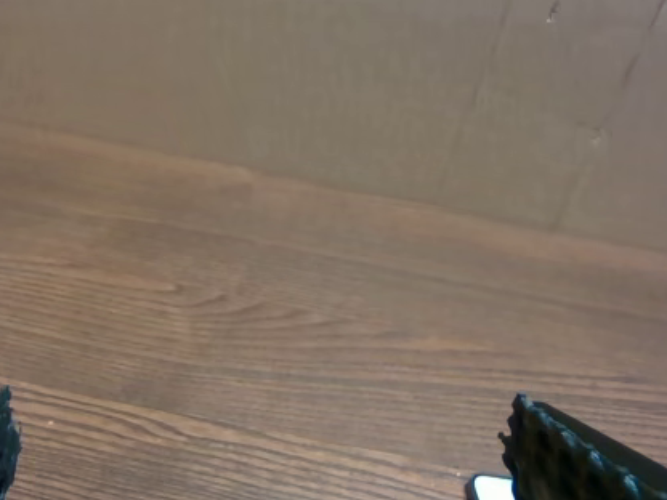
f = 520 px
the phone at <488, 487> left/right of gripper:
right
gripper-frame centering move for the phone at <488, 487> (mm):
122 to the right; 177 down
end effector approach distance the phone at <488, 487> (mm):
125
